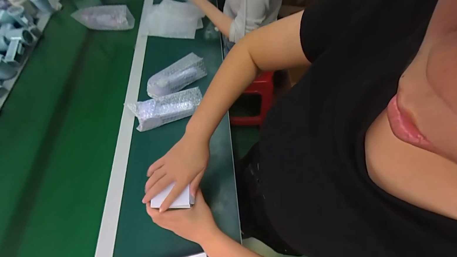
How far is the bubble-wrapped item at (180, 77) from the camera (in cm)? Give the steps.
Opposite edges: (147, 93), (203, 60)
Actual size ≈ 21.3 cm
Size in the image = √((203 - 147)² + (93 - 60)²) = 65 px
Focal length ≈ 200 px
Distance = focal length · actual size / size in the image = 200 · 21.3 / 65 = 65.5 cm
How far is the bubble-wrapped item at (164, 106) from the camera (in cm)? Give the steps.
Opposite edges: (133, 113), (202, 96)
Actual size ≈ 21.0 cm
Size in the image = √((202 - 133)² + (113 - 96)²) = 71 px
Distance = focal length · actual size / size in the image = 200 · 21.0 / 71 = 59.2 cm
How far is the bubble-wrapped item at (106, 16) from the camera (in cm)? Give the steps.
Opposite edges: (71, 16), (133, 16)
Actual size ≈ 25.3 cm
Size in the image = 133 - 71 = 62 px
Distance = focal length · actual size / size in the image = 200 · 25.3 / 62 = 81.6 cm
